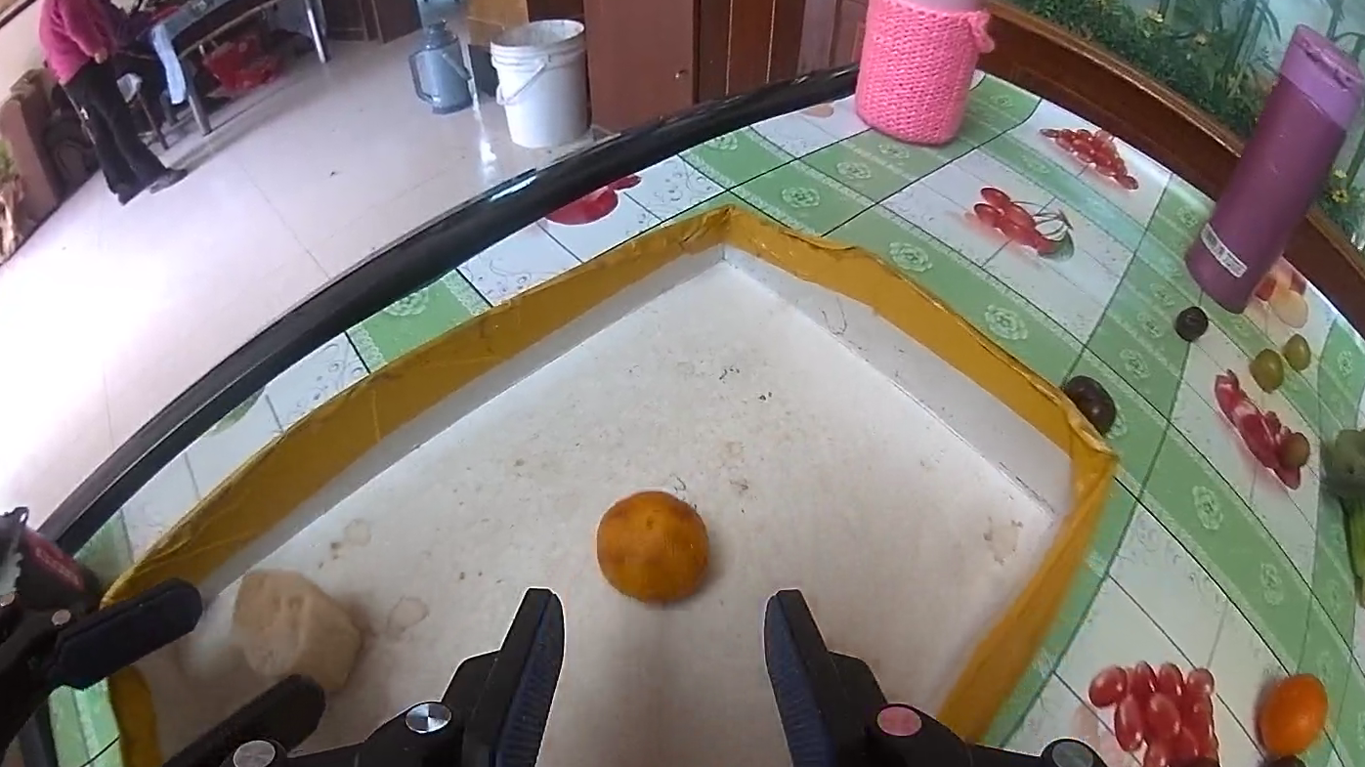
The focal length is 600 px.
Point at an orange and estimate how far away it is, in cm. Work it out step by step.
Position in the image: (654, 545)
Opposite edges: (596, 546), (708, 546)
Size in the image = 708 - 596 = 112 px
Actual size ~ 3.1 cm
Depth = focal length * actual size / size in the image = 600 * 3.1 / 112 = 16.6 cm
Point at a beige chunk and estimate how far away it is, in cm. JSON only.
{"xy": [290, 628], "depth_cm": 13.8}
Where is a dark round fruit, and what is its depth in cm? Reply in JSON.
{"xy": [1083, 391], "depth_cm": 20.0}
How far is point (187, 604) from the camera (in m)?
0.136
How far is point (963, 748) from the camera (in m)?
0.068
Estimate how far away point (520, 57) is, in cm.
144.0
